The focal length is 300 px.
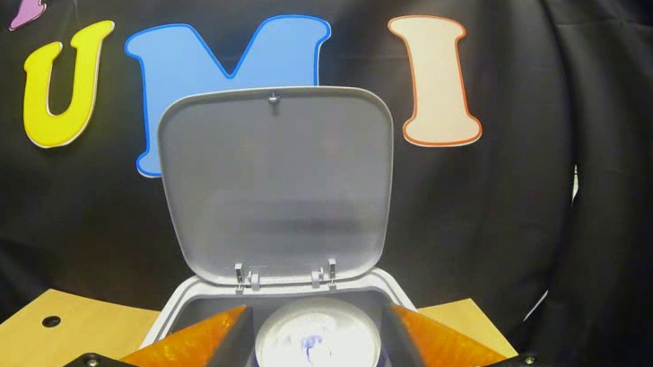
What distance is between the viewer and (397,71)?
0.449 m

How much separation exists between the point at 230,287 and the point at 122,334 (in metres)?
0.408

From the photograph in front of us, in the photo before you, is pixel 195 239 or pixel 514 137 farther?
pixel 514 137

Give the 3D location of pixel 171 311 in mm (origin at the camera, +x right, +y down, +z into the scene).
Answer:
(-129, 121, 192)

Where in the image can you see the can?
[317, 349]

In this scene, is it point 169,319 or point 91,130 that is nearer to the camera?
point 169,319

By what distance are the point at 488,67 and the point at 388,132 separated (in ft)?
1.332

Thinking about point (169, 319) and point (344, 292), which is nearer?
point (169, 319)

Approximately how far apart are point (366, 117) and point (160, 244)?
1.507ft

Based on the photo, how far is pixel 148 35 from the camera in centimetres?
38.1

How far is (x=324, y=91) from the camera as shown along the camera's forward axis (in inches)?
8.36

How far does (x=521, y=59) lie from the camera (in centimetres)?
45.4

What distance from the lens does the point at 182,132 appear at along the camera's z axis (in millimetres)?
203

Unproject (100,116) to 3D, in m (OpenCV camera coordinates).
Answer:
(-0.424, -0.148, 0.401)

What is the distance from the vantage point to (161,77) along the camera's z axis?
1.312 ft

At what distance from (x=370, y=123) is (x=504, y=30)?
20.37 inches

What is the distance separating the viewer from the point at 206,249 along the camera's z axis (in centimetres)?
24.8

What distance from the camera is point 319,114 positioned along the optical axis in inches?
8.63
